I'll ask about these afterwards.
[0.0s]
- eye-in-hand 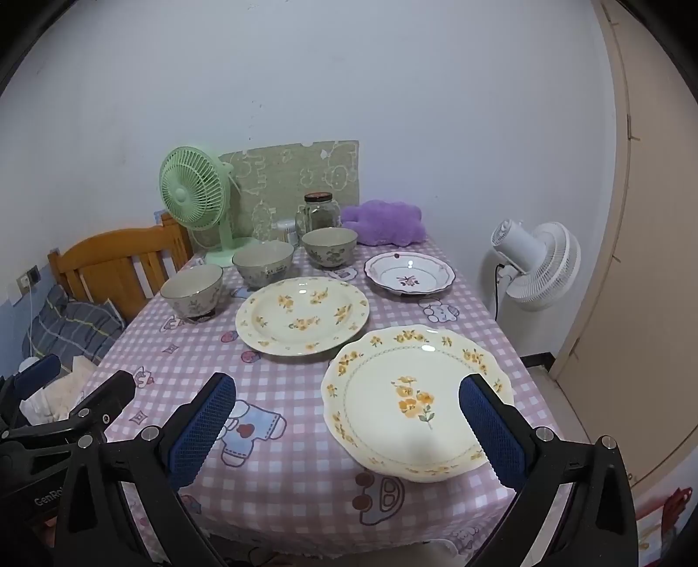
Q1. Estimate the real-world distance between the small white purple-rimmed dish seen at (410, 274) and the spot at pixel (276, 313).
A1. About 27.9 cm apart.

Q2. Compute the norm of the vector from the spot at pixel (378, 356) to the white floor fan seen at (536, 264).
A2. About 58.5 cm apart.

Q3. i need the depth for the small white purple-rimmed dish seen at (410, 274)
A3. Somewhere near 54.3 cm.

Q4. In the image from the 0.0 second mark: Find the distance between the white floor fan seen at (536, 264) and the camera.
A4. Around 60.9 cm.

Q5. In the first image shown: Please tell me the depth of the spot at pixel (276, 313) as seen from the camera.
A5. Roughly 43.5 cm from the viewpoint.

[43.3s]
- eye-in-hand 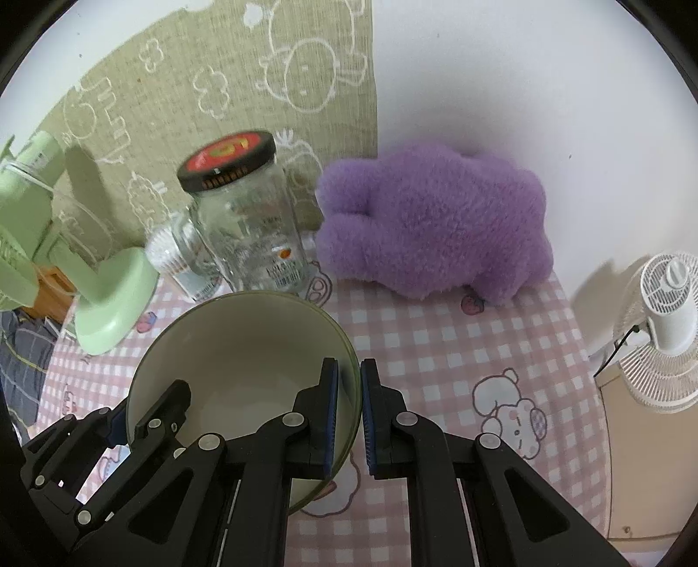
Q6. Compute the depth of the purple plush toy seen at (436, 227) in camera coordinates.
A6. About 18.6 cm from the camera.

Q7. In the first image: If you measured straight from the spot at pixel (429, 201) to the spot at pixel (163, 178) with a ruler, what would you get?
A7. 72.1 cm or so.

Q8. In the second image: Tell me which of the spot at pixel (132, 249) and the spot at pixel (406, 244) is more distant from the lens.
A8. The spot at pixel (132, 249) is further away.

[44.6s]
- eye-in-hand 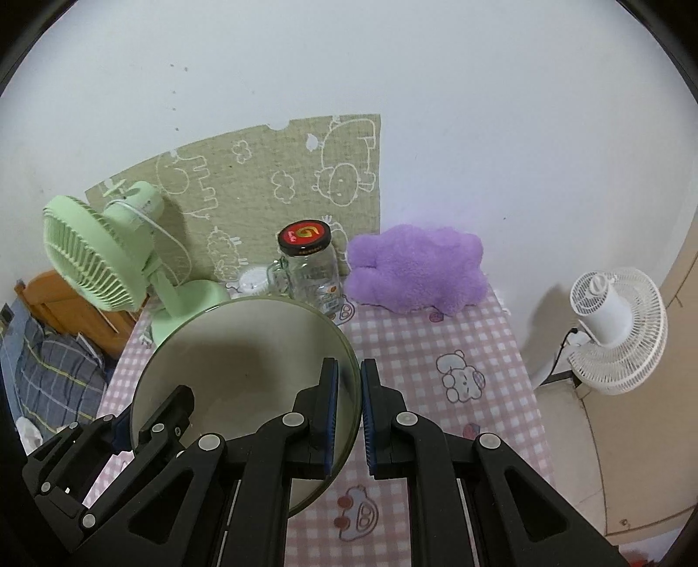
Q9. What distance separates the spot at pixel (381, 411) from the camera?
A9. It's 8.3 cm away.

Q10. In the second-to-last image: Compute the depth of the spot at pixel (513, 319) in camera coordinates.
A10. The camera is 21.3 cm from the spot at pixel (513, 319).

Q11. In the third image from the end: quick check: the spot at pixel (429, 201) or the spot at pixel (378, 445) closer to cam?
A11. The closer one is the spot at pixel (378, 445).

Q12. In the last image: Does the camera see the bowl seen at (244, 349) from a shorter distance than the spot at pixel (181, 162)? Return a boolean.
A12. True

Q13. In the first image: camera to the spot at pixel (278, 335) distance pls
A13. Looks like 39.1 cm.

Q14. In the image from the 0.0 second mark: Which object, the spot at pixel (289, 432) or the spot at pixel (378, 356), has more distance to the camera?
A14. The spot at pixel (378, 356) sits farther back.

